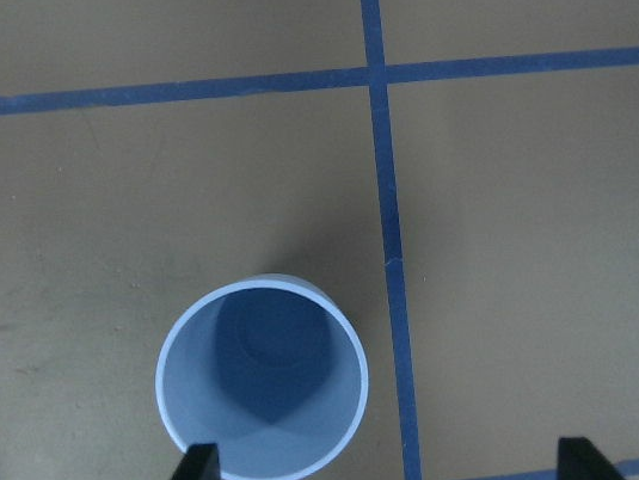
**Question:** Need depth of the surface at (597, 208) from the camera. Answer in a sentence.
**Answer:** The image puts the surface at (597, 208) at a depth of 303 mm.

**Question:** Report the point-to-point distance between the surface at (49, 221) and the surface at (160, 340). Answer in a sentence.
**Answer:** The distance separating the surface at (49, 221) and the surface at (160, 340) is roughly 87 mm.

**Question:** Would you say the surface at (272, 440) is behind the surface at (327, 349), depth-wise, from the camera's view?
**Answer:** no

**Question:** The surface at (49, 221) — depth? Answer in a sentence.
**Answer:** The camera sees the surface at (49, 221) at a depth of 304 mm.

